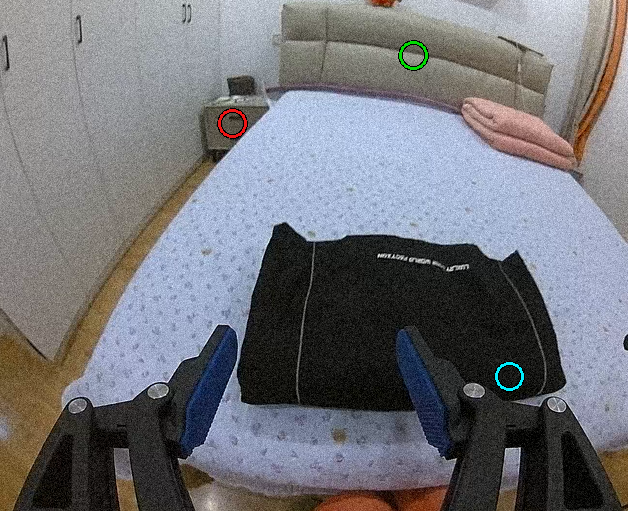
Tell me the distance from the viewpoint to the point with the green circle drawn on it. 1556 mm
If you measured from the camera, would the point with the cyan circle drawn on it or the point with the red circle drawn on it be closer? the point with the cyan circle drawn on it
